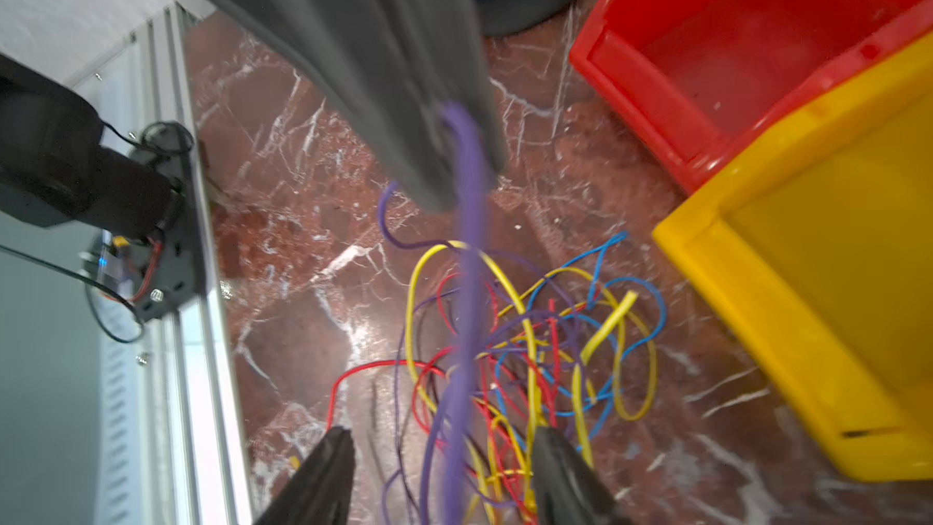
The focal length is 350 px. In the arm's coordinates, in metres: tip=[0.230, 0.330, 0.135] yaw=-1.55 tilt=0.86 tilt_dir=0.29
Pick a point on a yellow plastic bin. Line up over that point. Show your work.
Yellow plastic bin: pixel (809, 240)
Where the gripper would land: (506, 410)
Offset right in the image ≈ 0.168 m
Offset up in the image ≈ 0.082 m
Image right, in the arm's axes = (cos(yaw), sin(yaw)) = (cos(-1.55), sin(-1.55)) = (0.021, -1.000)
Image up, in the arm's axes = (-sin(yaw), cos(yaw)) = (1.000, 0.021)
Move = offset right × image right + offset up × image up = 0.168 × (0.021, -1.000) + 0.082 × (1.000, 0.021) = (0.086, -0.166) m
Target = tip + move = (0.230, 0.330) + (0.086, -0.166) = (0.316, 0.164) m
Length of the move = √(0.086² + (-0.166)²) = 0.187 m
Already lined up (within 0.02 m)? 0.187 ≥ 0.02, so no
